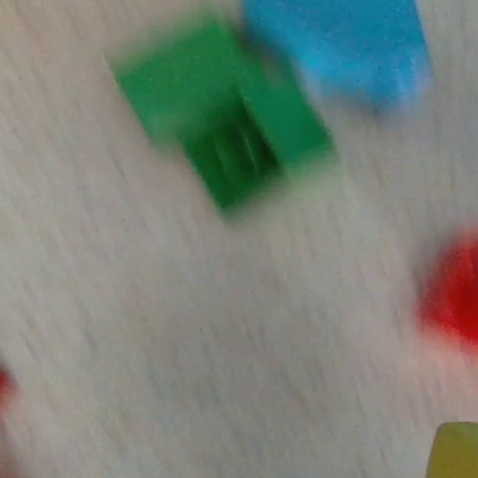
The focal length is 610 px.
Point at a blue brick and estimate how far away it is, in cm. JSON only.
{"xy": [344, 21], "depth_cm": 17.4}
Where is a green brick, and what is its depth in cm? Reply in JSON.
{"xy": [227, 113], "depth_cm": 18.9}
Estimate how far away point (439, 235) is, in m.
0.198
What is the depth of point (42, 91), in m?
0.215
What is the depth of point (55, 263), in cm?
21.0
